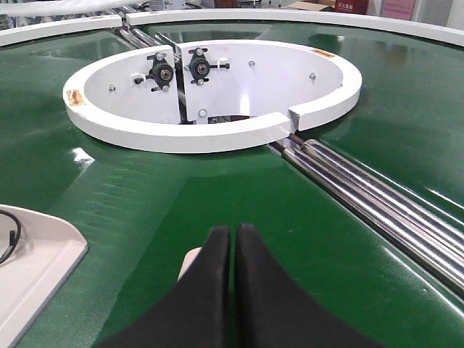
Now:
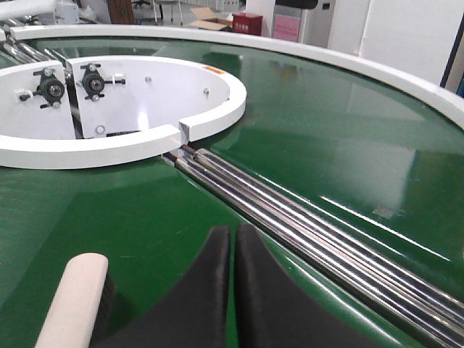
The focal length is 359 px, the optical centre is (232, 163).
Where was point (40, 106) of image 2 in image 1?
[152, 90]
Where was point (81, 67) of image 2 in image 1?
[189, 52]
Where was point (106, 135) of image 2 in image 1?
[207, 118]
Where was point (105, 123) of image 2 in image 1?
[207, 107]
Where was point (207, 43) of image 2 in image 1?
[313, 25]
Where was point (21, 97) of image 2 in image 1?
[135, 80]
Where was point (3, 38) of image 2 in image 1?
[120, 24]
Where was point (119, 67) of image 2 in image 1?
[225, 51]
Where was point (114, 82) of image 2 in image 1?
[219, 66]
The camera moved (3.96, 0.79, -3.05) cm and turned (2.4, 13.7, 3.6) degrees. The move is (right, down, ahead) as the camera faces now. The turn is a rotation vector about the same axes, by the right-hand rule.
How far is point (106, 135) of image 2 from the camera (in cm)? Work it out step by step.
Same point in image 1: (207, 118)
Lens distortion: small
Corrected for the turn = (207, 118) rotated by (-2.4, -13.7, -3.6) degrees = (115, 136)
Parallax in x = 115 − 106 = 9 px, too small to triangulate
Depth by eye ≈ 113.4 cm
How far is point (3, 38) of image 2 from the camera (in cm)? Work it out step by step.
Same point in image 1: (120, 24)
Lens distortion: small
Corrected for the turn = (120, 24) rotated by (-2.4, -13.7, -3.6) degrees = (9, 37)
Parallax in x = 9 − 3 = 6 px, too small to triangulate
Depth by eye ≈ 129.6 cm
